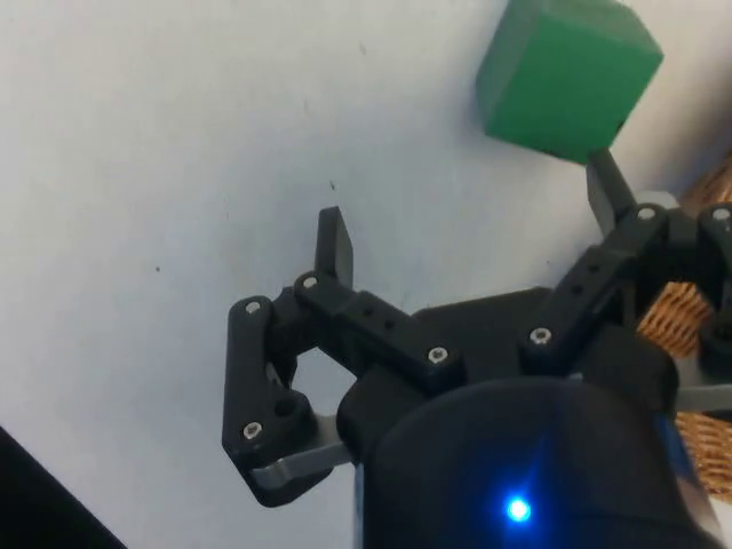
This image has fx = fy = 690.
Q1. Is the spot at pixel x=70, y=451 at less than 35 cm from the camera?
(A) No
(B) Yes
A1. (A) No

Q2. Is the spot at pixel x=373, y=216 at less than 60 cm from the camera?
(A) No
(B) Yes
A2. (B) Yes

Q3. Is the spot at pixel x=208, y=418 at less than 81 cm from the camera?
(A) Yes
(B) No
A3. (A) Yes

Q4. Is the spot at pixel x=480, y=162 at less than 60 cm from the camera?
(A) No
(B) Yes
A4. (B) Yes

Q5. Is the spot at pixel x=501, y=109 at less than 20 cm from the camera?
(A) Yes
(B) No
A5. (B) No

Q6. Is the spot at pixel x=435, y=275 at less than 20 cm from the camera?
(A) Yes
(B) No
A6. (B) No

